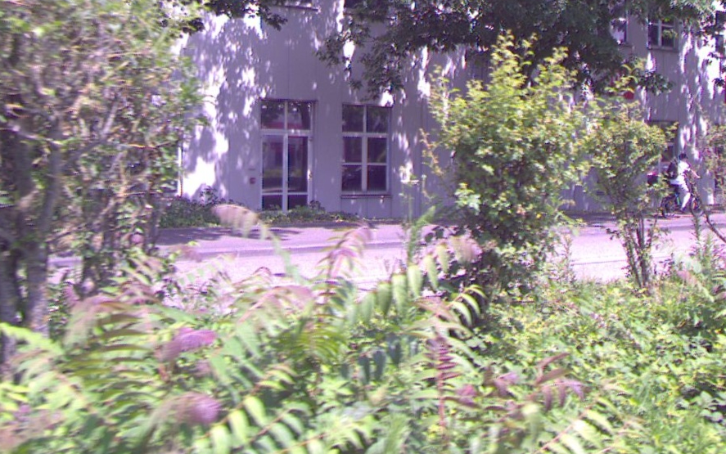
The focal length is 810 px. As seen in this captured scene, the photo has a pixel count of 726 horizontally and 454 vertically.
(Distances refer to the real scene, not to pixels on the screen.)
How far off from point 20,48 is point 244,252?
1039 cm

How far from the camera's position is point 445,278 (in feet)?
14.3

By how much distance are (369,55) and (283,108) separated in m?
4.48

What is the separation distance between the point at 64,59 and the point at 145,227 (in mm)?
1220

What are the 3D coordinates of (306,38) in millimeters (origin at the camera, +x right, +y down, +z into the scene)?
(-1857, -5978, 26120)

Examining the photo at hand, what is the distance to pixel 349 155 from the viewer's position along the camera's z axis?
2746cm

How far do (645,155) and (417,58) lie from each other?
74.6 feet

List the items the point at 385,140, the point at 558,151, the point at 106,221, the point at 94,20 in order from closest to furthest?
the point at 94,20 → the point at 106,221 → the point at 558,151 → the point at 385,140

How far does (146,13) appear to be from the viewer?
123 inches

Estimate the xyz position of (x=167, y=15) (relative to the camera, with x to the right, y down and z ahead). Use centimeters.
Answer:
(-73, -76, 293)

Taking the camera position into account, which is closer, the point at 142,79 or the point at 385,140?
the point at 142,79

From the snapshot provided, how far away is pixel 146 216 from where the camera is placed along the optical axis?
3.86 metres

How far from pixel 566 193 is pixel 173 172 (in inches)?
83.9

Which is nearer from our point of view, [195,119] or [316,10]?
[195,119]

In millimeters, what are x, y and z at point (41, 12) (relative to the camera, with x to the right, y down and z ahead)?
(-1023, -653, 2499)

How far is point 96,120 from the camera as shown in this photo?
3.39 metres

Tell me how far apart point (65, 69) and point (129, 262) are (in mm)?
1244

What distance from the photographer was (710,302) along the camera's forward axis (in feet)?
15.3

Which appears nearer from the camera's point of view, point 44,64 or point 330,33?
point 44,64

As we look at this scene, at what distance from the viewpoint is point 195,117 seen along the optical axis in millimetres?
3551

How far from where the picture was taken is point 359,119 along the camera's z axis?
27.6 m

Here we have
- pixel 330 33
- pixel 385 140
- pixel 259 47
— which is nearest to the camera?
pixel 330 33

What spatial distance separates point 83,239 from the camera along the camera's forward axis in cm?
341
